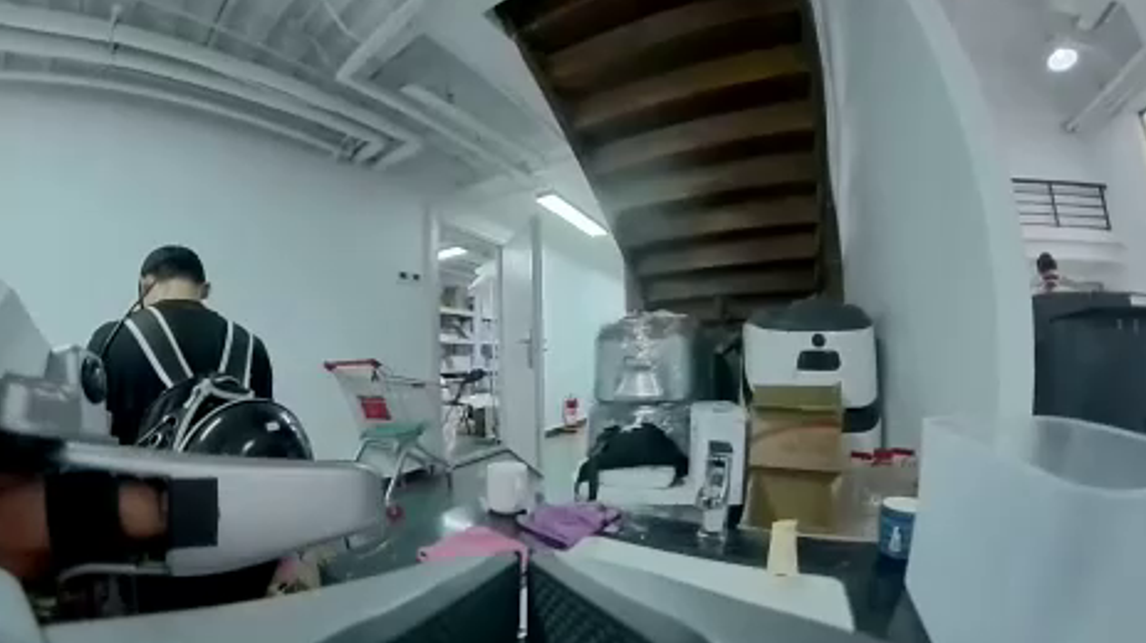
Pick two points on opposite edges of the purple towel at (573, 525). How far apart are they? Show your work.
True size: about 16.5 cm
Edge pixels: (523, 528), (612, 523)
Apparent size = sqrt((612 - 523)^2 + (528 - 523)^2) = 89 px
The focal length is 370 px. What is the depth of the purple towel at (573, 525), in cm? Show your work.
Distance from the camera = focal length * true size / apparent size = 370 * 16.5 / 89 = 68.6 cm
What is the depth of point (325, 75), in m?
1.581
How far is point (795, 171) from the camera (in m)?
1.541
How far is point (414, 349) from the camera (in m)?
2.615
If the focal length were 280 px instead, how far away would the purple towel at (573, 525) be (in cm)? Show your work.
Distance from the camera = focal length * true size / apparent size = 280 * 16.5 / 89 = 51.9 cm
